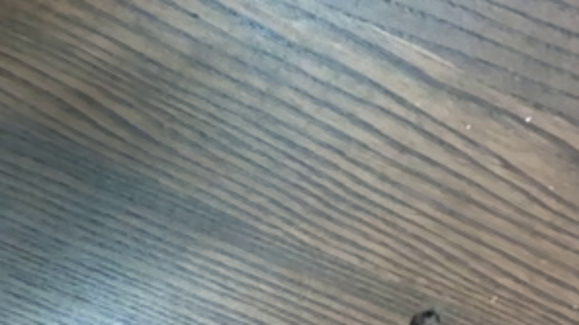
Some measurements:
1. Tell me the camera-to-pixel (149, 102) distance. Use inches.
That's 7 inches.
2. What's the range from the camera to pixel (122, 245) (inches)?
It's roughly 8 inches from the lens.
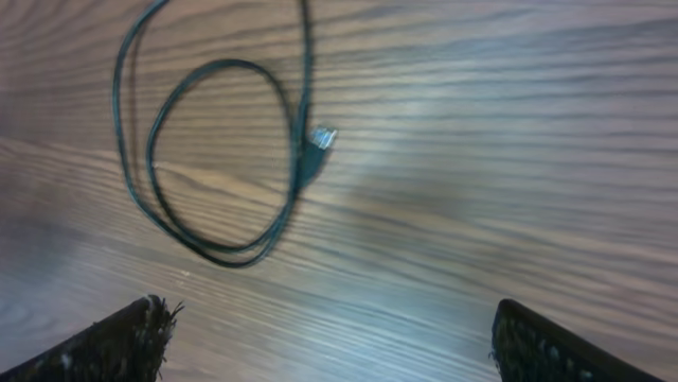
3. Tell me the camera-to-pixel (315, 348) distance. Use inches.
That's 10 inches.
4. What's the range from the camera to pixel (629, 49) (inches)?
It's roughly 7 inches from the lens.
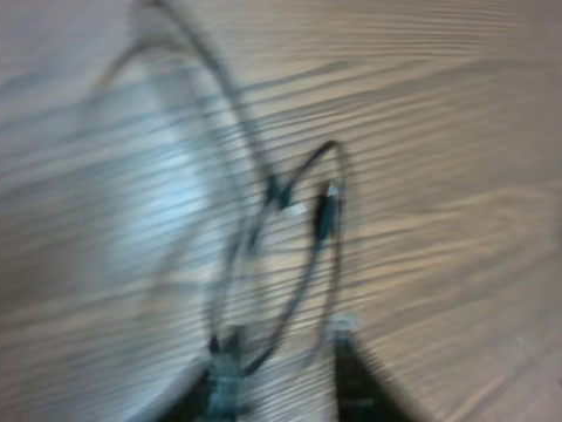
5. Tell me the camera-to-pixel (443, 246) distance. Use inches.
That's 12 inches.
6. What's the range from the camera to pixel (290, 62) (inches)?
It's roughly 10 inches from the lens.
